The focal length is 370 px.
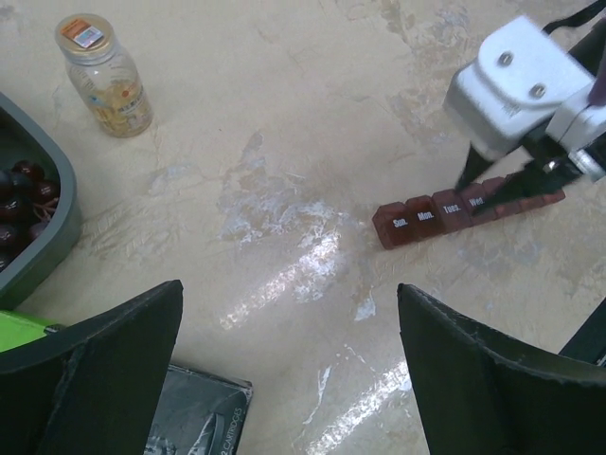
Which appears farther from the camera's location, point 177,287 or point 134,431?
point 177,287

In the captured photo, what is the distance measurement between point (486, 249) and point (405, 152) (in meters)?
0.126

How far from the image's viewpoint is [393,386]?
301 millimetres

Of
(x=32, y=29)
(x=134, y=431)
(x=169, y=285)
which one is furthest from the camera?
(x=32, y=29)

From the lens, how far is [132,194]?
326mm

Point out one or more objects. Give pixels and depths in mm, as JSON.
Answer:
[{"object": "table", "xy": [289, 313], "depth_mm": 310}]

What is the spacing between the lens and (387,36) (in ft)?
1.444

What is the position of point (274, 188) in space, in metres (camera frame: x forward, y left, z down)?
(0.348, 0.033, -0.040)

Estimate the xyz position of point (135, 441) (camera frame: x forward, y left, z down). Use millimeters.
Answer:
(107, 51, 62)

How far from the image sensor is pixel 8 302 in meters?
0.253

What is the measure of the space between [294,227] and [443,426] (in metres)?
0.250

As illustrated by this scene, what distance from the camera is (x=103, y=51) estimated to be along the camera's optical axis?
0.268 meters

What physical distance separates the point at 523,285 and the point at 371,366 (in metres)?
0.171

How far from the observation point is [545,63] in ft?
0.506

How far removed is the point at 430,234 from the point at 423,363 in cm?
23.0

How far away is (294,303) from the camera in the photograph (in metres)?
0.313

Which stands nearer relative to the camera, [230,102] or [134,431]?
[134,431]

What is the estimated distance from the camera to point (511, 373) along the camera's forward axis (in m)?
0.068
